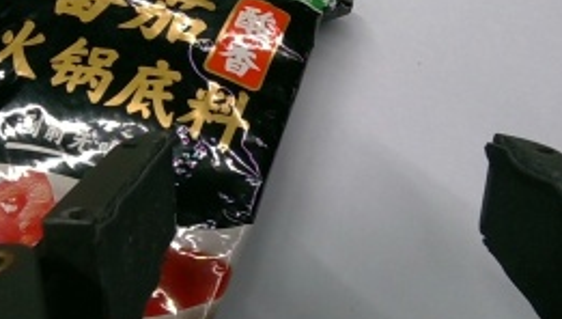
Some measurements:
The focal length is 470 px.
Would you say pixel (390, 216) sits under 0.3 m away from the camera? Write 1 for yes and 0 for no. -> 1
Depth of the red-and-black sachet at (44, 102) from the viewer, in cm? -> About 12.5 cm.
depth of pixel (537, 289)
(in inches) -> About 3.2 in.
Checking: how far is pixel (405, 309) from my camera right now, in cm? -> About 13.6 cm.
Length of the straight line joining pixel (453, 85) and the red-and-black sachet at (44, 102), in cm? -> About 14.7 cm.
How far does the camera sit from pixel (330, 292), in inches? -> About 5.4 in.
